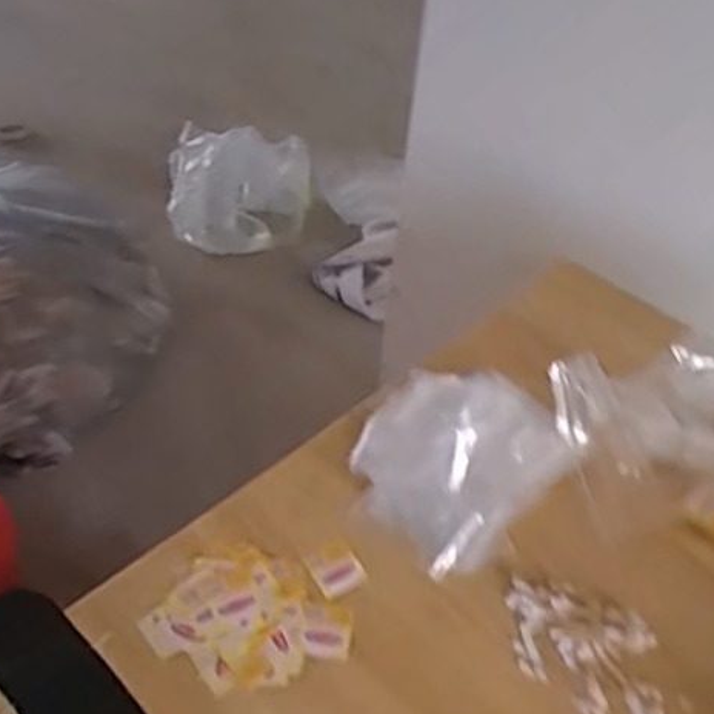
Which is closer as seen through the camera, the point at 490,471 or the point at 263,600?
the point at 263,600

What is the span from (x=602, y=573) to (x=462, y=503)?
5.01 inches

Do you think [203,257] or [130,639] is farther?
[203,257]

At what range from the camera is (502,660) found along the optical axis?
0.677 metres

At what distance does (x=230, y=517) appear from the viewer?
29.84 inches

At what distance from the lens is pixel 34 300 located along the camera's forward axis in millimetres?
1534

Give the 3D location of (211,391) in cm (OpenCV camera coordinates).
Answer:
(-26.5, 6.2, 165.2)

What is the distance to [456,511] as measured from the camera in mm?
764

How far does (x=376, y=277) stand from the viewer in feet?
6.245

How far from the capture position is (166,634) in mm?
689

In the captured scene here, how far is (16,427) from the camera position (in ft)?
4.675

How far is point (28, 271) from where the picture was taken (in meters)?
1.533

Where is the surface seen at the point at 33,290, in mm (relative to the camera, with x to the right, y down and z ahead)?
(-543, -114, 1521)

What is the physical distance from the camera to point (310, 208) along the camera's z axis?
2.093 metres

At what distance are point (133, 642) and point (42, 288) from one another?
976 mm

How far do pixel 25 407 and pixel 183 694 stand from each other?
34.36 inches

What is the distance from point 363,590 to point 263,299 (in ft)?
3.848

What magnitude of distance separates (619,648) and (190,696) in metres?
0.322

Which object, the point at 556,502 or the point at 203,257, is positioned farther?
the point at 203,257

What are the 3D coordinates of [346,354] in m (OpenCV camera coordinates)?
(-0.018, -0.006, 1.751)

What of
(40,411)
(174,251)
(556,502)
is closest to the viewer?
(556,502)

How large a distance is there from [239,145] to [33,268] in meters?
0.532

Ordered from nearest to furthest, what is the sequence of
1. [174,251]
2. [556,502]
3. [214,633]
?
[214,633] → [556,502] → [174,251]
